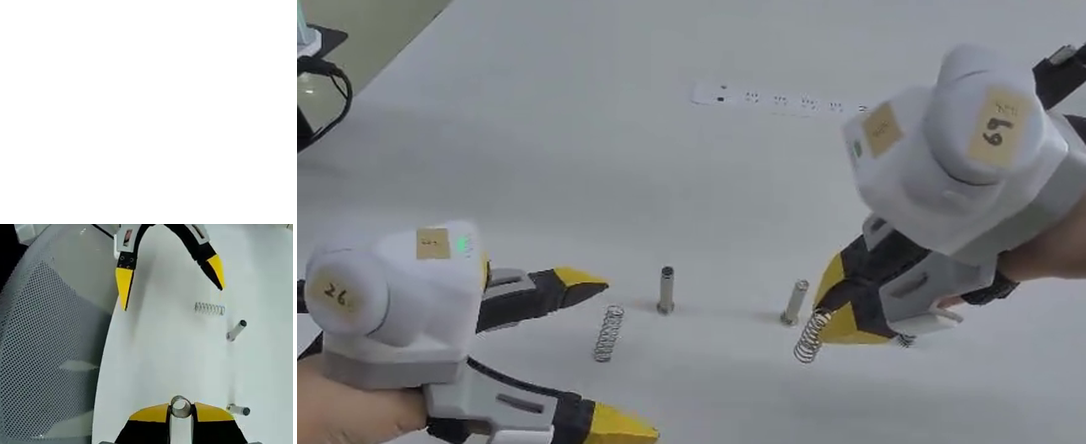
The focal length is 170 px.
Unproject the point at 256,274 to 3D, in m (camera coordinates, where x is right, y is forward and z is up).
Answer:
(0.238, 0.298, 0.136)

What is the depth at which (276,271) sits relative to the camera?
0.967ft

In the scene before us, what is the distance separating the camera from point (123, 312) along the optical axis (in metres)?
0.301

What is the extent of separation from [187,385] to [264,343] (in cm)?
15.7

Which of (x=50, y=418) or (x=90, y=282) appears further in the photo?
(x=90, y=282)

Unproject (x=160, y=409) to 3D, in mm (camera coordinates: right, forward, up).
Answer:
(8, 102, -49)

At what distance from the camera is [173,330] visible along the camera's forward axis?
275 millimetres

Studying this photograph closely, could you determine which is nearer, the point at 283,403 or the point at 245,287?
the point at 283,403

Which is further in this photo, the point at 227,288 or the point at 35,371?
the point at 227,288

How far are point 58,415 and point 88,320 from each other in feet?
0.558

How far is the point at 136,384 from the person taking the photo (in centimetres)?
25.2

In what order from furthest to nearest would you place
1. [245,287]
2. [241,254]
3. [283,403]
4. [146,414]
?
[241,254], [245,287], [283,403], [146,414]

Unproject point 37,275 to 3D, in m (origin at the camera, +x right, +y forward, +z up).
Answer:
(-0.167, 0.201, 0.084)

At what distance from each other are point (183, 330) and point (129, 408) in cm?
15.3

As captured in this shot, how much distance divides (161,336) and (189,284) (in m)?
0.119

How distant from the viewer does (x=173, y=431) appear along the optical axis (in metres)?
0.217

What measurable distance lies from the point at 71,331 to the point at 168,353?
163 millimetres

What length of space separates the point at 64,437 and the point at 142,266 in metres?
0.354

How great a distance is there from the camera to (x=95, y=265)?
0.291 m

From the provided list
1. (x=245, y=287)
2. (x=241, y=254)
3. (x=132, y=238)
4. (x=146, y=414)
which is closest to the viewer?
(x=146, y=414)

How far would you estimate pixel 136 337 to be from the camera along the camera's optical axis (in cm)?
28.0

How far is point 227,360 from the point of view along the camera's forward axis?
0.244m

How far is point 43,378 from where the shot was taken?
0.212 meters
